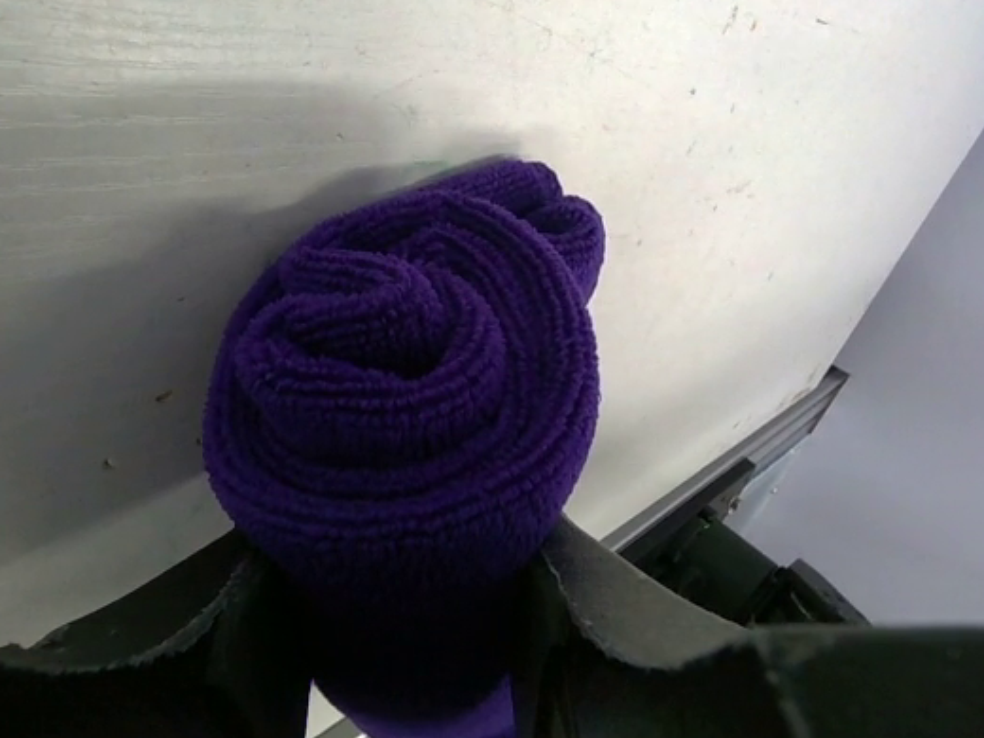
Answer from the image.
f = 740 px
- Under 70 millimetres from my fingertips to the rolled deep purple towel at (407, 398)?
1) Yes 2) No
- 1) Yes
